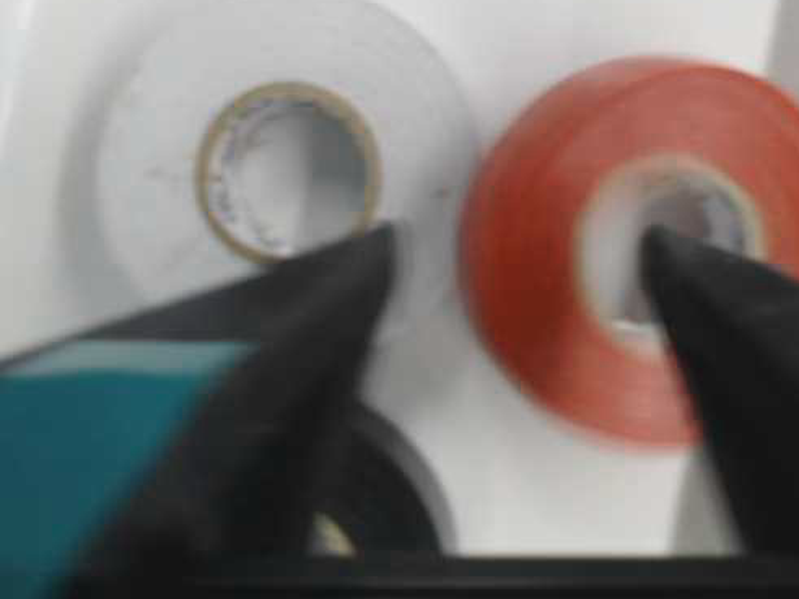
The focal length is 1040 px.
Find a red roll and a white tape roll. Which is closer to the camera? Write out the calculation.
Red roll: pixel (703, 147), depth ≈ 18.4 cm
White tape roll: pixel (290, 118), depth ≈ 21.5 cm
Depths: 18.4 < 21.5
Closer: red roll
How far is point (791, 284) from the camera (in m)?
0.123
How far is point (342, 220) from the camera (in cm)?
21.4
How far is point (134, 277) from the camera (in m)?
0.201
